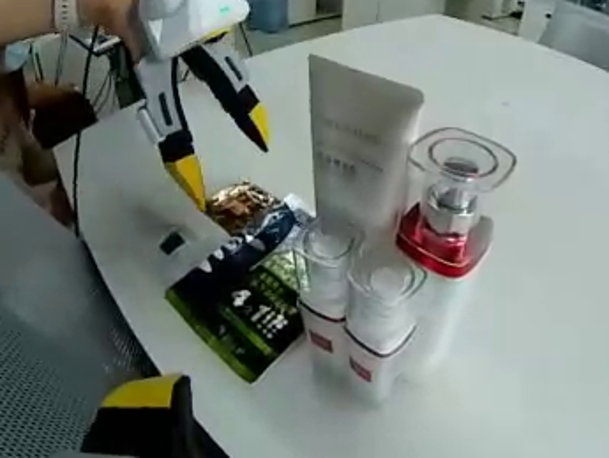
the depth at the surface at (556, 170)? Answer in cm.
Somewhere near 38.4 centimetres.
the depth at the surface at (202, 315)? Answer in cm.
Somewhere near 28.1 centimetres.
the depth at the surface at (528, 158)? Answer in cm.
Somewhere near 40.4 centimetres.
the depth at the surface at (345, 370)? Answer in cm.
Somewhere near 20.9 centimetres.
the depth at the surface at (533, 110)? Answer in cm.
Somewhere near 50.3 centimetres.
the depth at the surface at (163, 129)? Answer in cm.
Somewhere near 27.3 centimetres.
